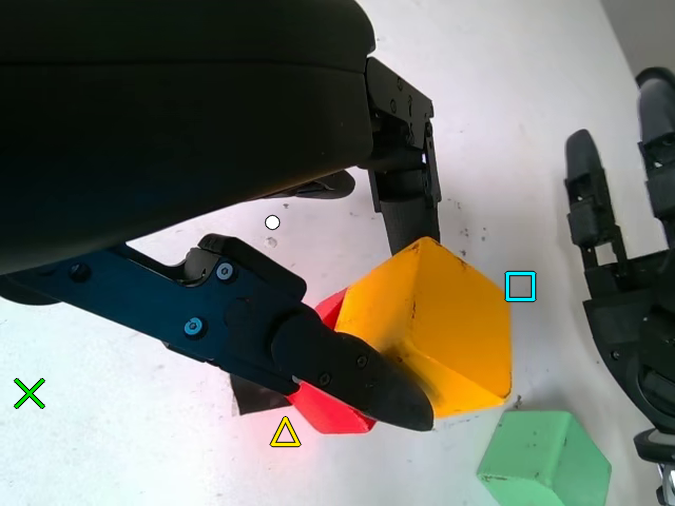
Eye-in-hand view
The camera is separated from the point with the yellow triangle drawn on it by 197 millimetres.
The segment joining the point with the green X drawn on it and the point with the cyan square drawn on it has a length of 306 millimetres.
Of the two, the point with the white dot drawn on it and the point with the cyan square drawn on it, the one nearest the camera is the point with the white dot drawn on it.
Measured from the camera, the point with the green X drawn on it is 155 millimetres away.
